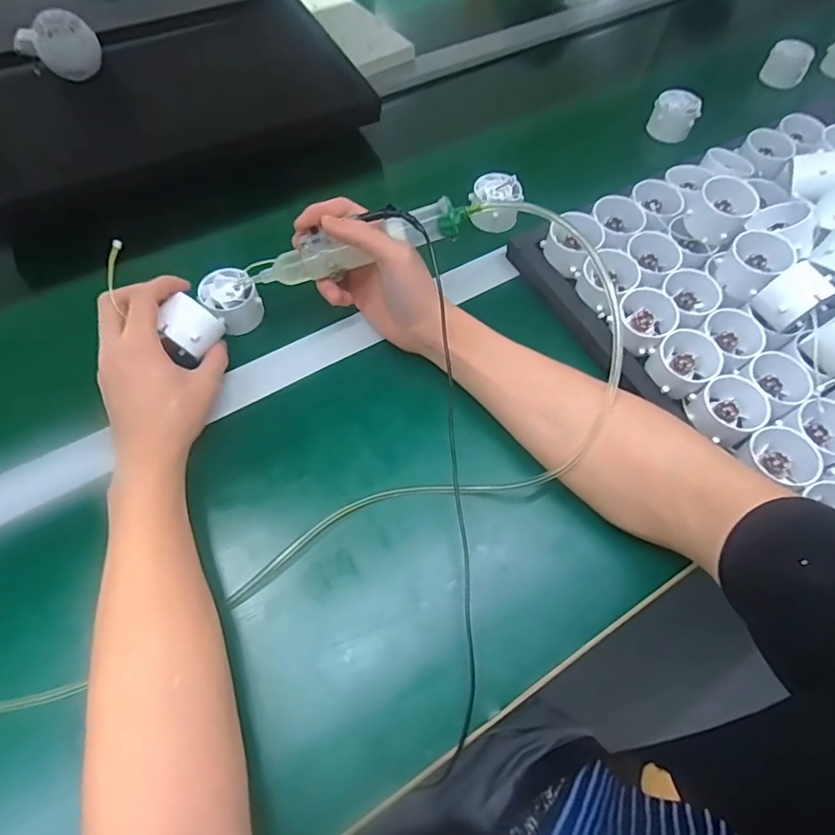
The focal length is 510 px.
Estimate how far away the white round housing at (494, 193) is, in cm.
55.2
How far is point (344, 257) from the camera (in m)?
0.391
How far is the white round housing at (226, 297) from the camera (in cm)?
47.6
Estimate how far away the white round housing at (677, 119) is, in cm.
63.5
